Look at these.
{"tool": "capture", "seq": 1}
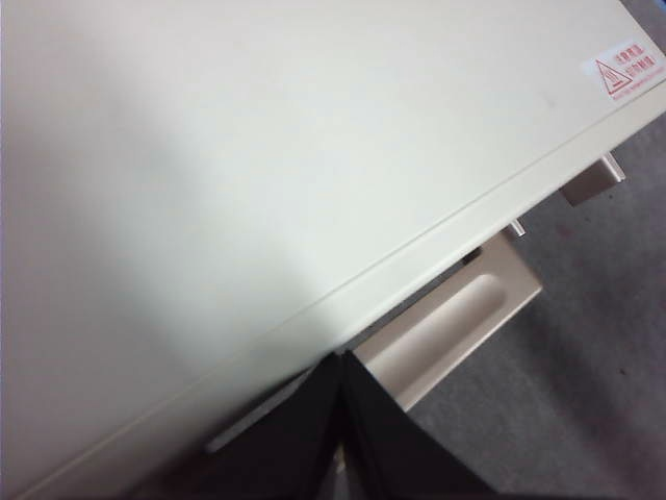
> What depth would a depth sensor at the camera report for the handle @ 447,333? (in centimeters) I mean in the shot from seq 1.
14.5 cm
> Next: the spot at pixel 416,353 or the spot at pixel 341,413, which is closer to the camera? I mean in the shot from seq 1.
the spot at pixel 341,413
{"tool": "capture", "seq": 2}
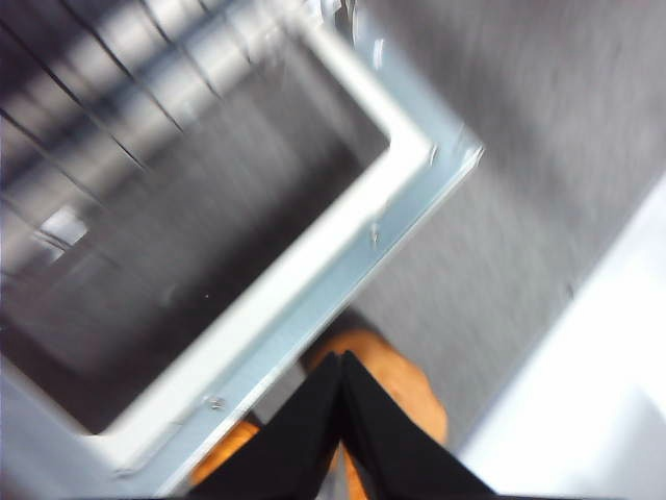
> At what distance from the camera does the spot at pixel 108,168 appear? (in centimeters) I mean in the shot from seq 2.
27.3 cm
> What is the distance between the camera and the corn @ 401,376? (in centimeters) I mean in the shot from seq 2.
28.0 cm
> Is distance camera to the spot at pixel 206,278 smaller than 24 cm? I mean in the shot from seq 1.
yes
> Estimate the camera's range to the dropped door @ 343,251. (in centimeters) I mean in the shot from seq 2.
26.5 cm
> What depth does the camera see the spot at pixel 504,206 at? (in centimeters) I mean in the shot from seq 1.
14.6 cm
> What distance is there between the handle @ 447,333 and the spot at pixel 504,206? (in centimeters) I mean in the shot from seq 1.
4.3 cm
